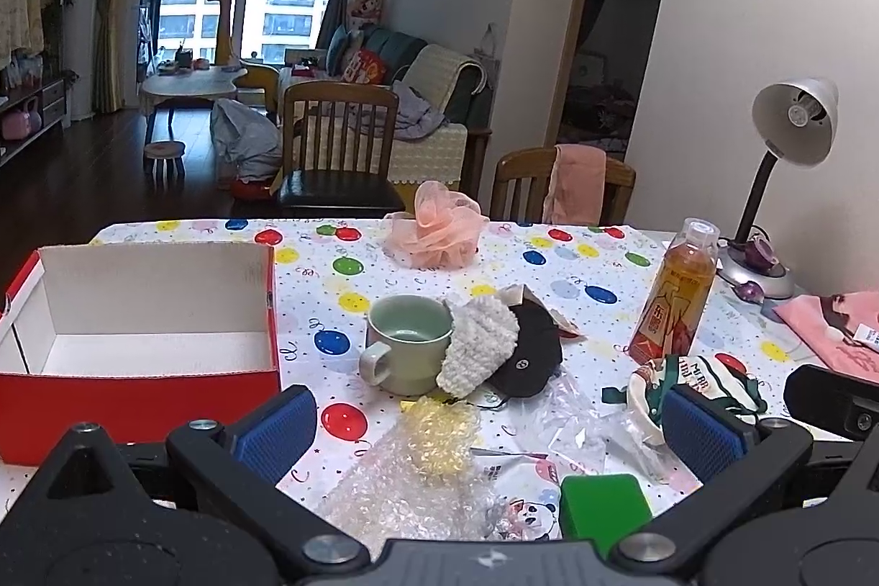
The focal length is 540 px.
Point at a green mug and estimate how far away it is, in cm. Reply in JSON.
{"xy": [403, 349], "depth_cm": 48.1}
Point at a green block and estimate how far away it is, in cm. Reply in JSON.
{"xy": [604, 501], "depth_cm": 39.4}
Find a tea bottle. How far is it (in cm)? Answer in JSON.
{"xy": [676, 300], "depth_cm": 58.7}
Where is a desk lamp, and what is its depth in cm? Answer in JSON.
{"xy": [797, 126], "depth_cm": 72.0}
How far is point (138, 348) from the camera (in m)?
0.49
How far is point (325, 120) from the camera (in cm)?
201.1
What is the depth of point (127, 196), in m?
2.49
